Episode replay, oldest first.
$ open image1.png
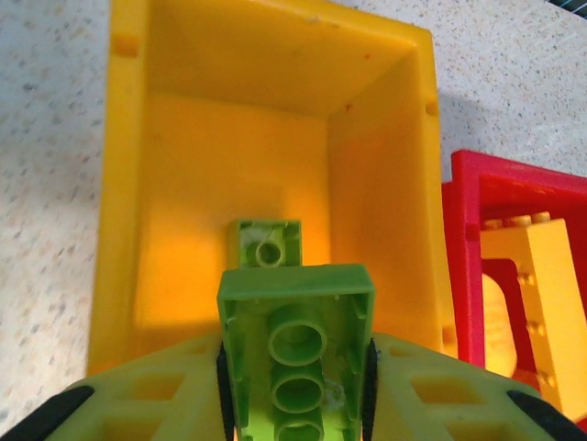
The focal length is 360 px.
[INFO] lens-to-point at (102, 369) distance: 3.5in
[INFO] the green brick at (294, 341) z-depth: 3.1in
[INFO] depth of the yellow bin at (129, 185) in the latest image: 3.8in
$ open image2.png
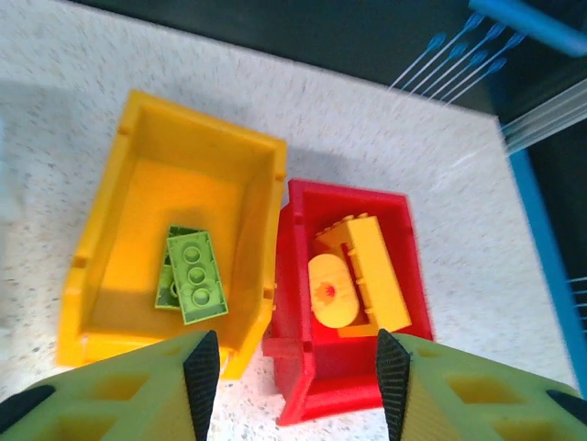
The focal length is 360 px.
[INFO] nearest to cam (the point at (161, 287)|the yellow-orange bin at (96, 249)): The yellow-orange bin at (96, 249)
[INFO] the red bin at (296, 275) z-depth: 10.0in
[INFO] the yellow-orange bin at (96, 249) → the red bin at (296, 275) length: 5.1in
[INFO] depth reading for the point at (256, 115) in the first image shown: 7.5in
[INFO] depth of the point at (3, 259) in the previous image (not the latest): 5.7in
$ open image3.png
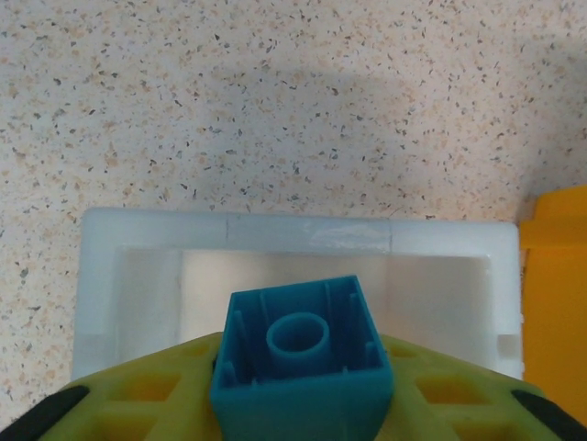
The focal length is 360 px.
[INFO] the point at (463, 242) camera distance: 3.9in
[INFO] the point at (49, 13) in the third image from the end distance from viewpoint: 6.4in
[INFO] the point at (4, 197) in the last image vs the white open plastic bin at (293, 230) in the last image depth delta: 2.6in
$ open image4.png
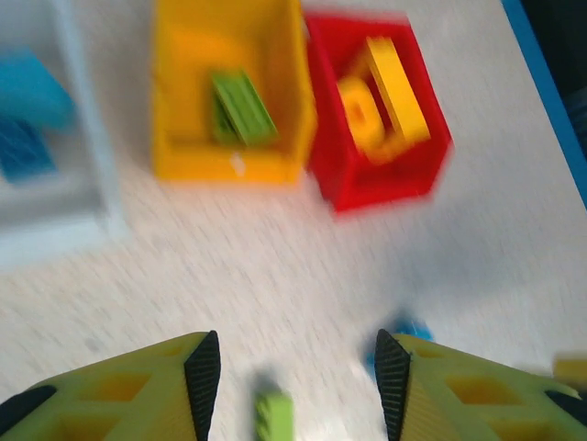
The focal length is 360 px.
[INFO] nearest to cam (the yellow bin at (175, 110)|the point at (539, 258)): The yellow bin at (175, 110)
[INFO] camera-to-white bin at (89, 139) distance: 8.5in
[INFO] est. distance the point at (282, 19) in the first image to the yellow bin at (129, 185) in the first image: 3.1in
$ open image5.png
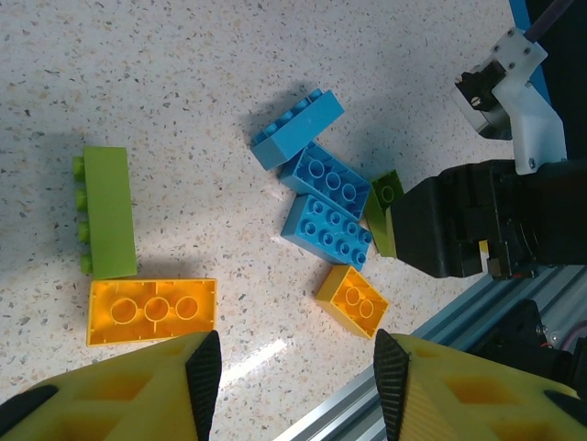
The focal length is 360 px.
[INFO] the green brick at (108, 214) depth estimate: 6.7in
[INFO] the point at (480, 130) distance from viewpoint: 8.3in
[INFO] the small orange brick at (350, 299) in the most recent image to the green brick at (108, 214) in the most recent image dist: 6.6in
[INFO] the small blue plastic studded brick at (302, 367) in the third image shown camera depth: 2.9in
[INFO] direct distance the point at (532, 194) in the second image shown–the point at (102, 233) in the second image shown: 25.0in
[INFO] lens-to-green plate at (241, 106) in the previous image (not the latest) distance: 12.2in
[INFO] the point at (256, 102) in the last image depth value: 10.0in
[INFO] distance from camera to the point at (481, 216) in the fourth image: 17.3in
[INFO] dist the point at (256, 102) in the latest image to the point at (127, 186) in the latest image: 4.6in
